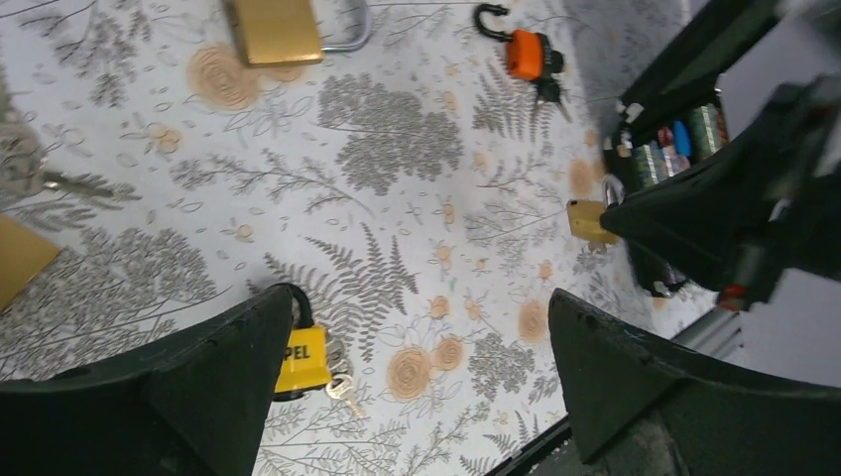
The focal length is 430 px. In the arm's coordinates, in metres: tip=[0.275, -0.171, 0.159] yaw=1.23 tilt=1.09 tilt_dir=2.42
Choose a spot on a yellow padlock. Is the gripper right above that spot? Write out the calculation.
Yellow padlock: pixel (301, 358)
Going straight down, the gripper lands at: (278, 289)
Offset right in the picture ~ 0.007 m
Offset up in the picture ~ -0.040 m
Picture right, in the arm's axes = (cos(yaw), sin(yaw)) = (cos(1.23), sin(1.23)) = (0.334, 0.942)
Picture up, in the arm's axes = (-sin(yaw), cos(yaw)) = (-0.942, 0.334)
Move = offset right * picture right + offset up * picture up = 0.007 * (0.334, 0.942) + (-0.040) * (-0.942, 0.334) = (0.040, -0.007) m
New position = tip + move = (0.275, -0.171) + (0.040, -0.007) = (0.315, -0.178) m
Length of the move = sqrt(0.040**2 + (-0.007)**2) = 0.041 m
Lined up (within 0.02 m)? 0.041 >= 0.02, so no
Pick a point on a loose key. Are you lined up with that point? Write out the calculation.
Loose key: pixel (69, 182)
Going straight down, the gripper lands at: (278, 289)
Offset right in the picture ~ -0.107 m
Offset up in the picture ~ 0.053 m
Picture right, in the arm's axes = (cos(yaw), sin(yaw)) = (cos(1.23), sin(1.23)) = (0.334, 0.942)
Picture up, in the arm's axes = (-sin(yaw), cos(yaw)) = (-0.942, 0.334)
Move = offset right * picture right + offset up * picture up = -0.107 * (0.334, 0.942) + 0.053 * (-0.942, 0.334) = (-0.086, -0.083) m
New position = tip + move = (0.275, -0.171) + (-0.086, -0.083) = (0.189, -0.254) m
Length of the move = sqrt((-0.086)**2 + (-0.083)**2) = 0.120 m
Lined up (within 0.02 m)? 0.120 >= 0.02, so no
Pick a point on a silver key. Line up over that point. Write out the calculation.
Silver key: pixel (343, 388)
Going straight down, the gripper lands at: (278, 289)
Offset right in the picture ~ 0.047 m
Offset up in the picture ~ -0.068 m
Picture right, in the arm's axes = (cos(yaw), sin(yaw)) = (cos(1.23), sin(1.23)) = (0.334, 0.942)
Picture up, in the arm's axes = (-sin(yaw), cos(yaw)) = (-0.942, 0.334)
Move = offset right * picture right + offset up * picture up = 0.047 * (0.334, 0.942) + (-0.068) * (-0.942, 0.334) = (0.080, 0.022) m
New position = tip + move = (0.275, -0.171) + (0.080, 0.022) = (0.355, -0.149) m
Length of the move = sqrt(0.080**2 + 0.022**2) = 0.083 m
Already lined up (within 0.02 m)? 0.083 >= 0.02, so no
